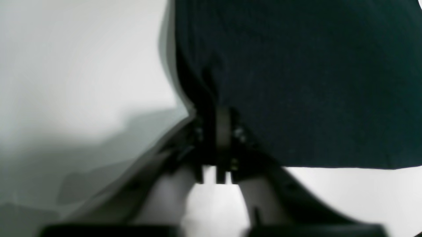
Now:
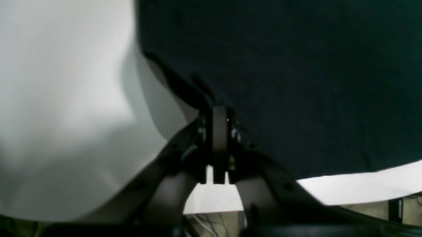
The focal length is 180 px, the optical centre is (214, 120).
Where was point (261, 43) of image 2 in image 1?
[299, 45]
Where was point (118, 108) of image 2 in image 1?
[73, 89]
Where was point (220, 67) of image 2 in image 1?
[245, 63]
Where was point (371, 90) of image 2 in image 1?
[401, 130]
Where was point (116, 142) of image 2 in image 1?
[57, 146]
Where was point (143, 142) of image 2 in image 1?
[106, 152]
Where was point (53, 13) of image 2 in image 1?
out of view
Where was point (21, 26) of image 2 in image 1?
out of view
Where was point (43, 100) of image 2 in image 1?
out of view
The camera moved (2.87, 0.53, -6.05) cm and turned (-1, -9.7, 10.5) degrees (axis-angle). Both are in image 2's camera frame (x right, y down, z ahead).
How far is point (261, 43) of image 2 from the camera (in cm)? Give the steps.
Match in image 1: (299, 45)
Lens distortion: small
Without the rotation = (299, 45) rotated by (1, 9.7, -10.5) degrees = (323, 15)
Parallax in x = 323 − 261 = 62 px
Pixels from centre = 323 − 214 = 109 px
Depth = (focal length × move right − pixels from centre × move ahead) ÷ parallax = (180 × 2.87 − 109 × (-6.05)) ÷ 62 = (516.6 − (-659.45)) ÷ 62 = 1176.05 ÷ 62 = 19.0 cm
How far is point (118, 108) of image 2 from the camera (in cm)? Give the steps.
Match in image 1: (73, 89)
Lens distortion: small
Without the rotation = (73, 89) rotated by (1, 9.7, -10.5) degrees = (113, 110)
Parallax in x = 113 − 118 = -5 px, too small to triangulate
Estimated depth ≈ 17.6 cm
